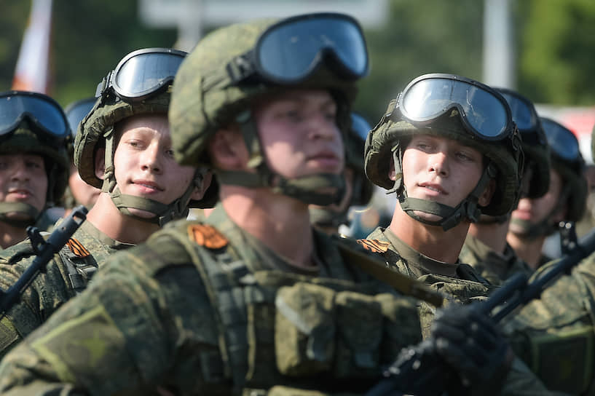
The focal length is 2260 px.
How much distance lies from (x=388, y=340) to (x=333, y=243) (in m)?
0.69

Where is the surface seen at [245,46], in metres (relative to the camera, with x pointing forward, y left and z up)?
(8.08, 0.19, 0.54)

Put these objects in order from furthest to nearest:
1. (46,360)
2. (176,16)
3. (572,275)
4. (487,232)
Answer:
(176,16)
(487,232)
(572,275)
(46,360)

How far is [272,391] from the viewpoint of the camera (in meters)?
7.49

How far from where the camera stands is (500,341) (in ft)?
25.8

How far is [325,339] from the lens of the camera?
7.64m

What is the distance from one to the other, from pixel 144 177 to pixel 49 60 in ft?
74.0

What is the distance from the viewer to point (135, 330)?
7391mm

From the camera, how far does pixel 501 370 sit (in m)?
7.86

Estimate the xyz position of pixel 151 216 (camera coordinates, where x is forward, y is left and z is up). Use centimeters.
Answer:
(1228, 79, -10)

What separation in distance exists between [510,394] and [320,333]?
1.04 m

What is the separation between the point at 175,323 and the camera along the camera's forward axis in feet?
24.6

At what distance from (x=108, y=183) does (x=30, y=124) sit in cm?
220

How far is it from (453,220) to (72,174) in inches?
284

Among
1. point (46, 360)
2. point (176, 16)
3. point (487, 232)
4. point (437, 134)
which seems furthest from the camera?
point (176, 16)

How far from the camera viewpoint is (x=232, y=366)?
7.53 m

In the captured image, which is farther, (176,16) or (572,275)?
(176,16)

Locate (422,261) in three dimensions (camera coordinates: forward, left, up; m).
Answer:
(12.51, -0.69, -0.35)

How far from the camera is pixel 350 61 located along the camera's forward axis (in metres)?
8.10

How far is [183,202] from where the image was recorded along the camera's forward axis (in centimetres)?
1250

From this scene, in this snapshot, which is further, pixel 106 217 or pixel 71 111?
pixel 71 111

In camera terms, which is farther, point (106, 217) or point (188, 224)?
point (106, 217)

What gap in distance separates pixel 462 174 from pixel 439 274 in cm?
60
